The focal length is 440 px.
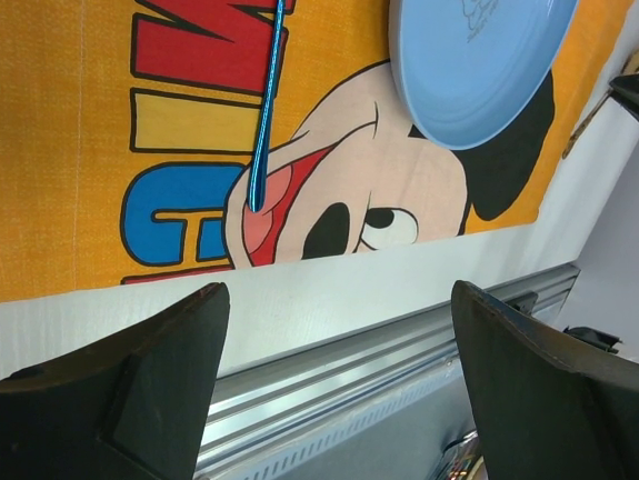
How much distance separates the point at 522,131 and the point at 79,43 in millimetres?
390

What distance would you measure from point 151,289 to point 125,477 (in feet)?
0.547

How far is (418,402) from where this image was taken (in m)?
0.577

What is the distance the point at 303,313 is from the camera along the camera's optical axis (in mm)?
335

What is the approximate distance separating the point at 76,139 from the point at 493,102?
11.63 inches

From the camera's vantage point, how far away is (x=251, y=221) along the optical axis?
258mm

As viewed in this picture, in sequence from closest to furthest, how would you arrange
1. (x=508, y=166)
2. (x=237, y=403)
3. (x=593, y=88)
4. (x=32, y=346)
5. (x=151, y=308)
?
(x=32, y=346), (x=151, y=308), (x=237, y=403), (x=508, y=166), (x=593, y=88)

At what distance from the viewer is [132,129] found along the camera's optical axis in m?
0.192

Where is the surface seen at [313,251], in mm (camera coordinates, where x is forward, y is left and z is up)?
(306, 4, -8)

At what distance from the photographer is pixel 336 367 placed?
40.2cm

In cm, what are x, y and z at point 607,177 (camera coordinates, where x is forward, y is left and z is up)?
(68.2, -46.9, 10.2)

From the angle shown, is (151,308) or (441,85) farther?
(441,85)

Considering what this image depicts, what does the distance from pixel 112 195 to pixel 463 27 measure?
0.814 ft

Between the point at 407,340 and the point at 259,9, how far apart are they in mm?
369

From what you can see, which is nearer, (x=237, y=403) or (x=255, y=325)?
(x=255, y=325)

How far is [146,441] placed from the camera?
0.290 feet

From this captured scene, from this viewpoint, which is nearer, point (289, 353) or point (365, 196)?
point (365, 196)

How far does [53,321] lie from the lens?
21.2 cm

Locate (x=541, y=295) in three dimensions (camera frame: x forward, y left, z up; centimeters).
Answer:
(73.1, -38.3, -9.5)

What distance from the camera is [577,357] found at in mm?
80

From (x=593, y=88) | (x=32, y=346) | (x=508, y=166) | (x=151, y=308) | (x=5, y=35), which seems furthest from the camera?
(x=593, y=88)

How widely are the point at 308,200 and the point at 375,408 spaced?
31.1cm

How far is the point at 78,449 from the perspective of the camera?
0.219 feet
